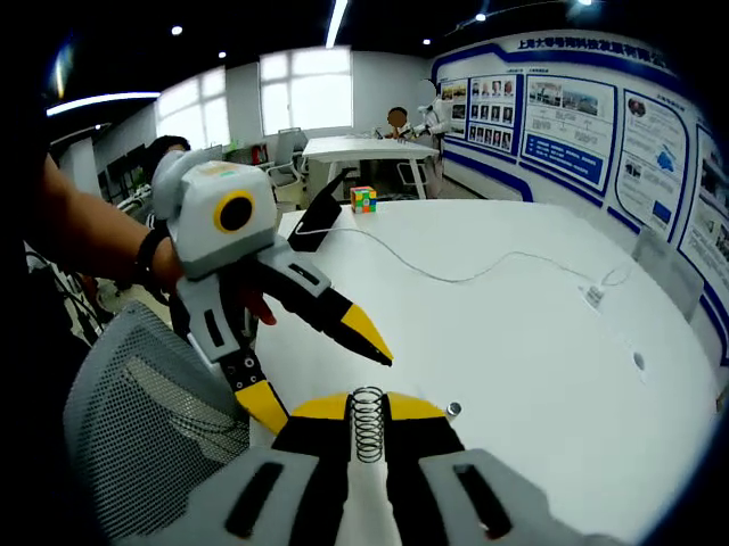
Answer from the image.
how far away is point column 227, row 130 from the camera in this shot
Reply in plain English.
=> The depth is 10.1ft.
Compared with point column 384, row 333, is point column 523, row 196 farther from the camera?
=> yes
Tell me the distance between the camera and point column 535, row 288. Reply in plain English.
=> Roughly 1.2ft.
Which is closest to the camera between point column 321, row 180 and point column 466, row 374? Reply in plain English.
=> Looks like point column 466, row 374.
Could you work out the distance between point column 535, row 288 and point column 506, row 97? Reply in plain English.
=> Approximately 10.0ft.
Give me the depth of point column 506, row 97. Reply in plain English.
=> I'd say 6.2ft.
Estimate how far point column 227, row 130 lies from point column 466, row 374 in the physical scene. Reply in plain English.
=> My estimate is 15.7ft.
So how far is point column 523, row 196 from point column 384, row 333? Reply in plain English.
=> I get 9.4ft.
